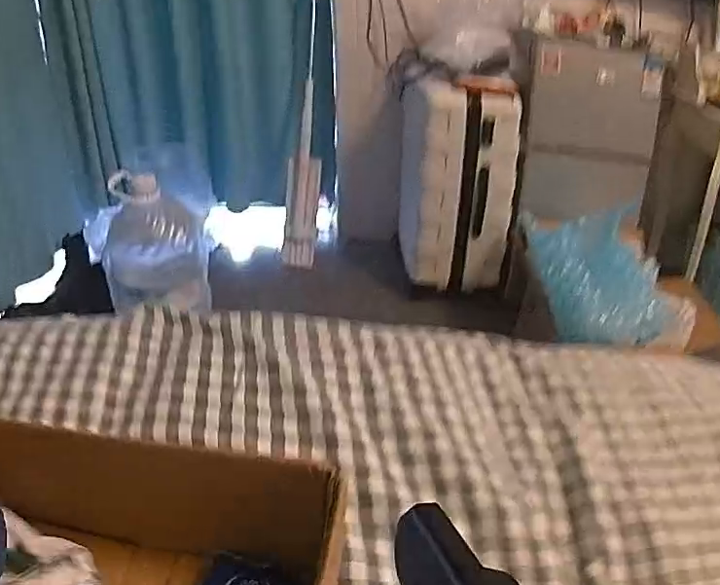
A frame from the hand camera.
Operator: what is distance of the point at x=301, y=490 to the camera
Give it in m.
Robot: 0.269 meters
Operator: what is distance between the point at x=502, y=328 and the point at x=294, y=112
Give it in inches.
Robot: 38.0 inches
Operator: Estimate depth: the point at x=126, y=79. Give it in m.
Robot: 1.882 meters
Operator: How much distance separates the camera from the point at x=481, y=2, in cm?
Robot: 160.8 centimeters
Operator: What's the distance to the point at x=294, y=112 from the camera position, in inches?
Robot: 77.1 inches
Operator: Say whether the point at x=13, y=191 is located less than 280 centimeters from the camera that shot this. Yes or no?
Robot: yes
